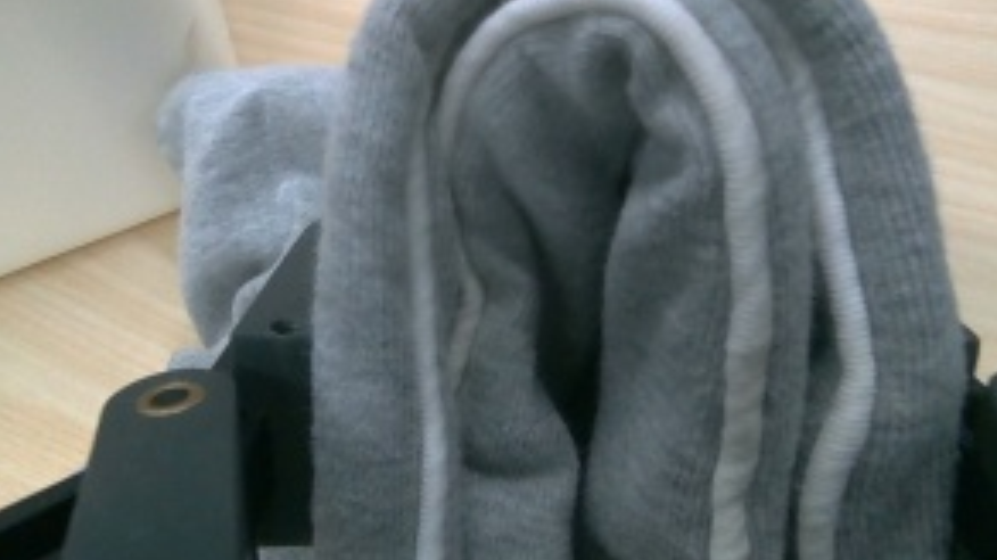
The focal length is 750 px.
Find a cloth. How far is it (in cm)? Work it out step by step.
Location: (640, 370)
Opposite edges: (322, 237), (937, 237)
Size in the image = 937 − 322 = 615 px
Actual size ≈ 5.3 cm
Depth = focal length × actual size ÷ size in the image = 750 × 5.3 ÷ 615 = 6.5 cm
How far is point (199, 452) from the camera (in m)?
0.061
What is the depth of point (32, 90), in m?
0.172
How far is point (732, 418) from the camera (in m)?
0.064
